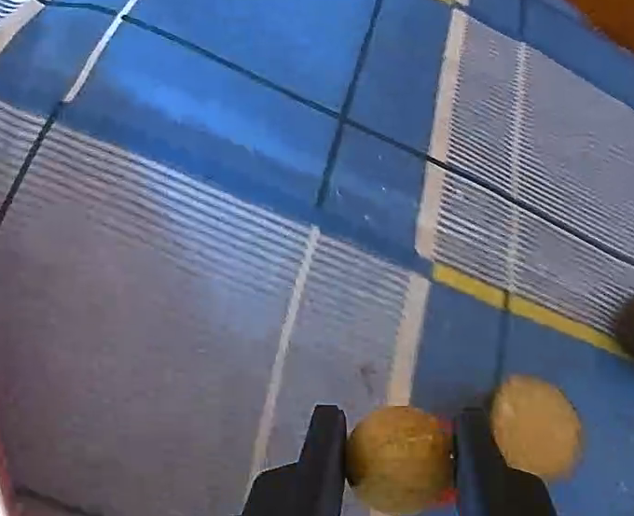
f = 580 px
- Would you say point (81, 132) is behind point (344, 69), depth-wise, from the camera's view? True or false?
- false
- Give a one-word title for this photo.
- Grasping
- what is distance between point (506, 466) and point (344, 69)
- 0.177m
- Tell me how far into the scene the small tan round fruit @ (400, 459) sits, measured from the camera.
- 0.103m
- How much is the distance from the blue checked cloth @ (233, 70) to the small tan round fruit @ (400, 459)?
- 0.154m
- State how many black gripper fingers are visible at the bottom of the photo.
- There are two black gripper fingers.
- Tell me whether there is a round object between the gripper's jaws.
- Yes, a round object sits between the gripper's jaws.
